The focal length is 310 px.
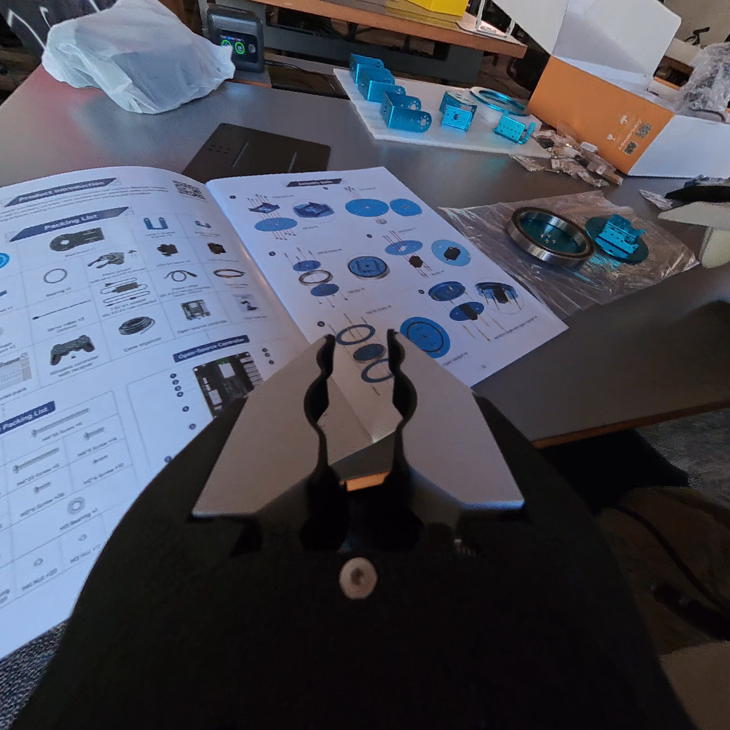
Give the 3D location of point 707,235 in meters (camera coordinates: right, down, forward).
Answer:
(0.339, -0.128, 0.303)

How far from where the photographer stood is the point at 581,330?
270mm

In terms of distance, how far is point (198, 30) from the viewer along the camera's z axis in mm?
1311

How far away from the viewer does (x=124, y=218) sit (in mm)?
213

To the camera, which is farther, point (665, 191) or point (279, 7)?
point (279, 7)

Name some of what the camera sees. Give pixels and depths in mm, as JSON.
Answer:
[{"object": "open manual", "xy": [221, 284], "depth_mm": 203}]

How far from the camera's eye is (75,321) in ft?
0.55

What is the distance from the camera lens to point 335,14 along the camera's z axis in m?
0.95

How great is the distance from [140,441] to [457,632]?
0.497 feet

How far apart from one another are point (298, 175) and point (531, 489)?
0.36 m

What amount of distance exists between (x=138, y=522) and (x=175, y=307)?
0.504 ft

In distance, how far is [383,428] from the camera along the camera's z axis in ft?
0.59

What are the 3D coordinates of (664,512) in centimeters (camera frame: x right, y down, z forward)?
(23.7, 11.7, 24.3)

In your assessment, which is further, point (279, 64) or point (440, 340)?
point (279, 64)

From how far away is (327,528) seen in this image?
151mm

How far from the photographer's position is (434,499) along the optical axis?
0.07 m

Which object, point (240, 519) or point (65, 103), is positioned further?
point (65, 103)

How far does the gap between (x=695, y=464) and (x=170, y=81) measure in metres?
1.77
